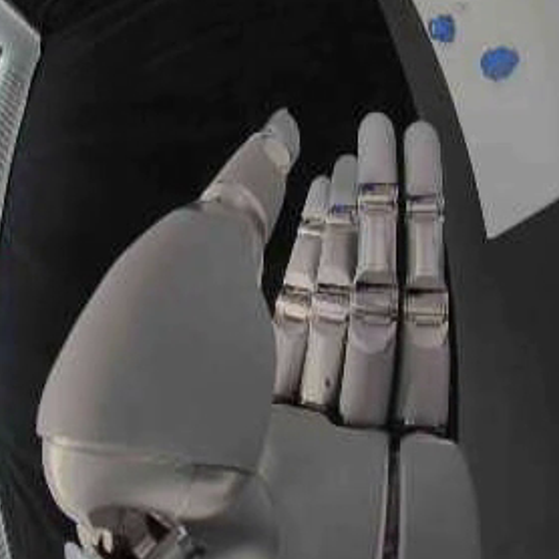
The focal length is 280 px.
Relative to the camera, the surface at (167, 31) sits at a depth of 32.3 inches.
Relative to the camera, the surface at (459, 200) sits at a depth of 10.0 inches.
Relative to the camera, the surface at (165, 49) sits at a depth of 32.0 inches.
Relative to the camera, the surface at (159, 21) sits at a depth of 32.9 inches.
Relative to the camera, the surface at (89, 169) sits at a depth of 32.7 inches.
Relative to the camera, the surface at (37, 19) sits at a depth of 40.2 inches.
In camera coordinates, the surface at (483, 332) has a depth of 9.4 inches.
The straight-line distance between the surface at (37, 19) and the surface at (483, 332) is 95.9 inches.
